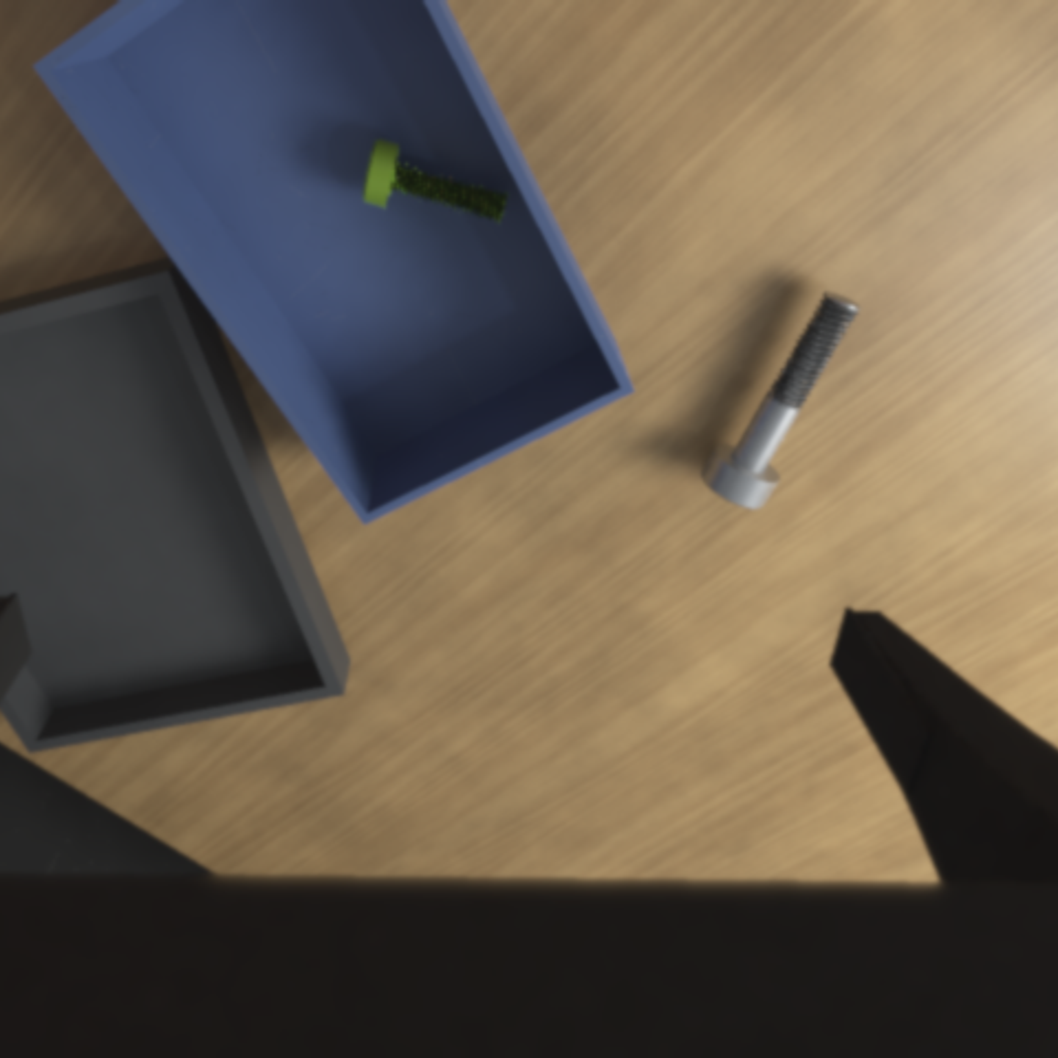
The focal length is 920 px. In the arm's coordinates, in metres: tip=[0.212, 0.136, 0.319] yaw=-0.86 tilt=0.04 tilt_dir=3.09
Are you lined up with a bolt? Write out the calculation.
Bolt: at (426, 186)
Where the gripper would land: (461, 183)
Offset right in the image: about -0.013 m
Offset up in the image: about -0.001 m
Image right, in the arm's axes = (cos(yaw), sin(yaw)) = (cos(-0.86), sin(-0.86)) = (0.652, -0.758)
Image up, in the arm's axes = (-sin(yaw), cos(yaw)) = (0.758, 0.652)
Move = offset right * image right + offset up * image up = -0.013 * (0.652, -0.758) + (-0.001) * (0.758, 0.652) = (-0.009, 0.009) m
Target = tip + move = (0.212, 0.136) + (-0.009, 0.009) = (0.203, 0.145) m
Length of the move = sqrt((-0.009)^2 + 0.009^2) = 0.013 m
Lined up (within 0.02 m)? 0.013 < 0.02, so yes
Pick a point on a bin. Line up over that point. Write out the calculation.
Bin: at (327, 274)
Where the gripper would land: (461, 183)
Offset right in the image: about -0.052 m
Offset up in the image: about -0.039 m
Image right, in the arm's axes = (cos(yaw), sin(yaw)) = (cos(-0.86), sin(-0.86)) = (0.652, -0.758)
Image up, in the arm's axes = (-sin(yaw), cos(yaw)) = (0.758, 0.652)
Move = offset right * image right + offset up * image up = -0.052 * (0.652, -0.758) + (-0.039) * (0.758, 0.652) = (-0.063, 0.014) m
Target = tip + move = (0.212, 0.136) + (-0.063, 0.014) = (0.149, 0.150) m
Length of the move = sqrt((-0.063)^2 + 0.014^2) = 0.065 m
Already lined up (within 0.02 m)? 0.065 >= 0.02, so no
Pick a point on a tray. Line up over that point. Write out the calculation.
Tray: at (87, 501)
Where the gripper would land: (461, 183)
Offset right in the image: about -0.170 m
Offset up in the image: about -0.149 m
Image right, in the arm's axes = (cos(yaw), sin(yaw)) = (cos(-0.86), sin(-0.86)) = (0.652, -0.758)
Image up, in the arm's axes = (-sin(yaw), cos(yaw)) = (0.758, 0.652)
Move = offset right * image right + offset up * image up = -0.170 * (0.652, -0.758) + (-0.149) * (0.758, 0.652) = (-0.224, 0.032) m
Target = tip + move = (0.212, 0.136) + (-0.224, 0.032) = (-0.012, 0.168) m
Length of the move = sqrt((-0.224)^2 + 0.032^2) = 0.226 m
Already lined up (within 0.02 m)? 0.226 >= 0.02, so no
